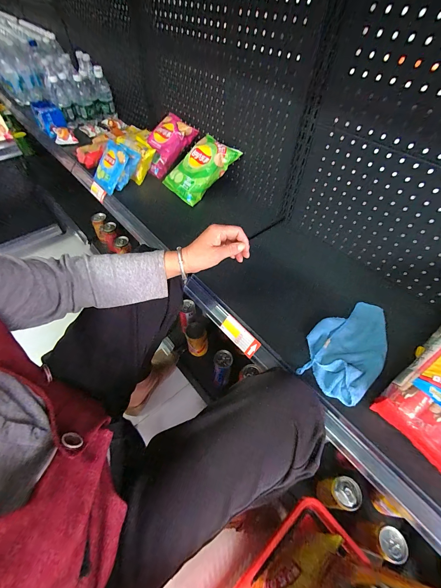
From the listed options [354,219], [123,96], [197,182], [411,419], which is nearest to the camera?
[411,419]

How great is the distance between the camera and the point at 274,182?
705 mm

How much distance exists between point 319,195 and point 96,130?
0.900 meters

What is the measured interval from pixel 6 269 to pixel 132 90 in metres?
0.981

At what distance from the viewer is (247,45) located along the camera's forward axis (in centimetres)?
55.2

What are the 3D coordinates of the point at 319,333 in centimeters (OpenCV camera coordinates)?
(19.3, 7.7, 49.3)

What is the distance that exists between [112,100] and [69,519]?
52.63 inches

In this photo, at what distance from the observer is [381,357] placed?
18.78 inches

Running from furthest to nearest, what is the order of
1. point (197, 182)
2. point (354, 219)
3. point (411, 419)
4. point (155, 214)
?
point (155, 214), point (197, 182), point (354, 219), point (411, 419)

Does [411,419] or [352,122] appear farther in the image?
[352,122]

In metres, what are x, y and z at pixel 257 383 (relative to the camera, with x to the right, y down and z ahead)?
(0.058, 0.139, 0.396)

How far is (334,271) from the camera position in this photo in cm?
67.6

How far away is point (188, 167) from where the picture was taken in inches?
29.77

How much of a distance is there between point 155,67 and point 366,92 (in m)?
0.707

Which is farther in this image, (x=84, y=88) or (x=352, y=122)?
(x=84, y=88)

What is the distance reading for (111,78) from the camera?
3.308ft

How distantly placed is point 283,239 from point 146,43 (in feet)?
2.493

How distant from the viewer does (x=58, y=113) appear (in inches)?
38.74

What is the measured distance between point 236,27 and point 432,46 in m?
0.396

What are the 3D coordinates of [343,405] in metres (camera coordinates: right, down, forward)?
(0.207, 0.187, 0.427)

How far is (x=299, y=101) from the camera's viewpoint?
0.545 meters

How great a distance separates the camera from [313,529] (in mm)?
453
